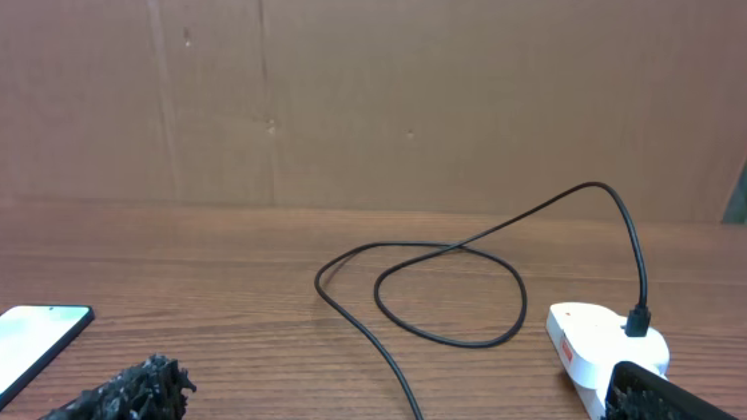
Query: i need the depth for the phone
(Unit: cm) Return JSON.
Result: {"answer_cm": 35.8}
Query: Camera view: the phone left or right of the gripper? Return JSON.
Result: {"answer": "left"}
